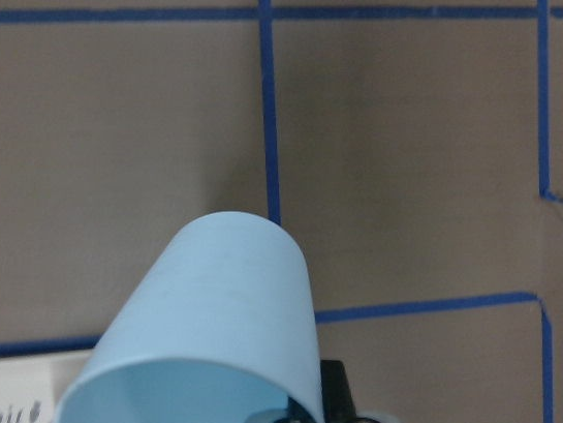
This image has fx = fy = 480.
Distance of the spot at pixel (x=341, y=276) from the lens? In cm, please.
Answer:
39.8
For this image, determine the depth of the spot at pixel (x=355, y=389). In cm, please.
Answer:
40.3
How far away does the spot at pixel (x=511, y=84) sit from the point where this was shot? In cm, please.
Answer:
41.2
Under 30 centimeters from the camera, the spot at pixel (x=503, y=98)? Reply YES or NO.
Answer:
NO
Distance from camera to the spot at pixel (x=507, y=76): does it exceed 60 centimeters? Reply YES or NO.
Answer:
NO
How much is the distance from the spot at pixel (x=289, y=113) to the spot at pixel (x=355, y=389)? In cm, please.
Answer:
23.7
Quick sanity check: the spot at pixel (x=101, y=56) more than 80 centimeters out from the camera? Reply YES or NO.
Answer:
NO
